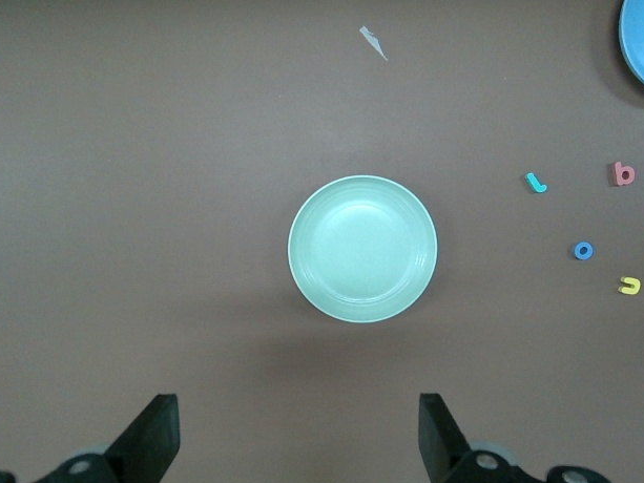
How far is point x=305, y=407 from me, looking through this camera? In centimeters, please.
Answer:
Approximately 58.8 cm.
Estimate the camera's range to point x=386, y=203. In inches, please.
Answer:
The camera is 21.7 in from point x=386, y=203.
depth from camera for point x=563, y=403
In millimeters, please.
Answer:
Its depth is about 583 mm.
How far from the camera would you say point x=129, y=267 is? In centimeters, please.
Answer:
Somewhere near 57.1 cm.
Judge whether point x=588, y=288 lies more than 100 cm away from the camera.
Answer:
nope
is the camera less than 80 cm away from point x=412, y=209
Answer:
yep
